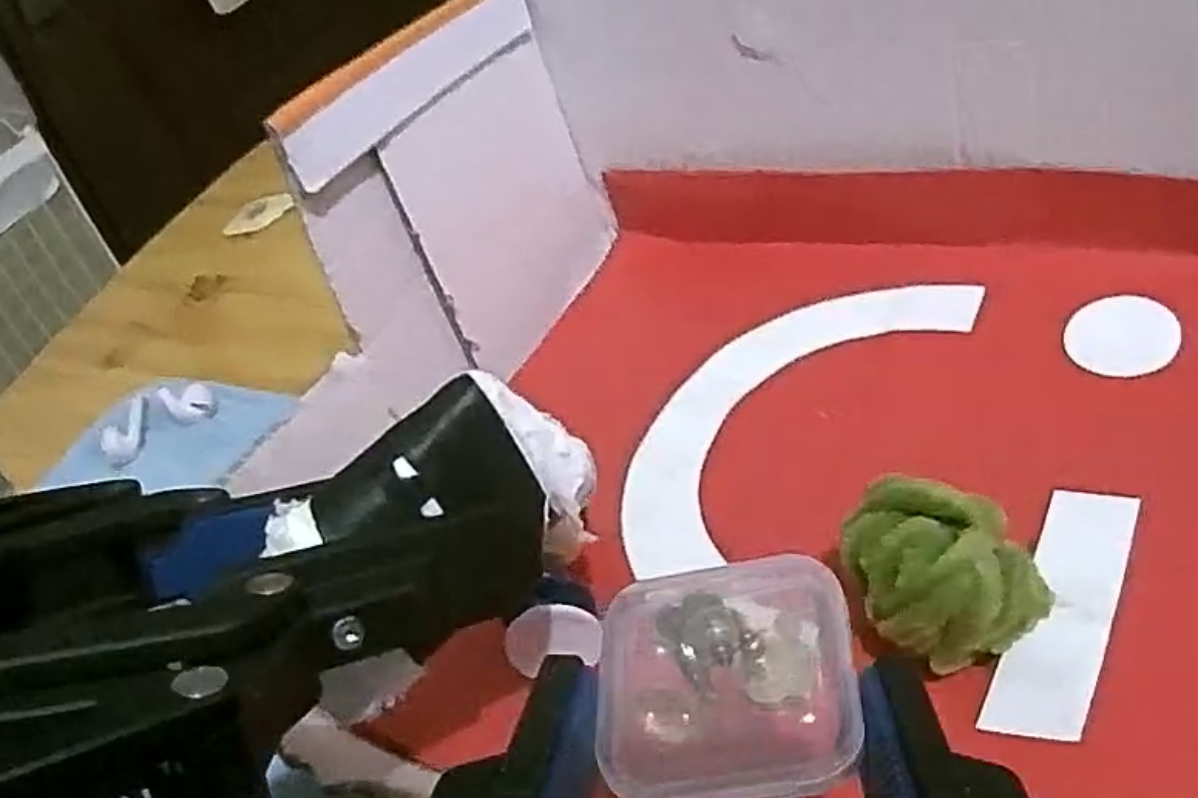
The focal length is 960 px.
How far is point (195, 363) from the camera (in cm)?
39.7
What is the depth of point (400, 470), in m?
0.147
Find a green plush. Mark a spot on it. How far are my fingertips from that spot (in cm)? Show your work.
Where the fingertips would meet: at (729, 703), depth ≈ 12.9 cm
Green plush: at (930, 553), depth ≈ 17.5 cm
Forward = object depth - fingertip depth = 17.5 - 12.9 = 4.6 cm
Right of the fingertips ≈ 3.8 cm
Down from the fingertips ≈ -1.5 cm
Total distance = sqrt(forward^2 + right^2 + down^2) = sqrt(4.6^2 + 3.8^2 + (-1.5)^2) = 6.2 cm
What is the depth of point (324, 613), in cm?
12.3
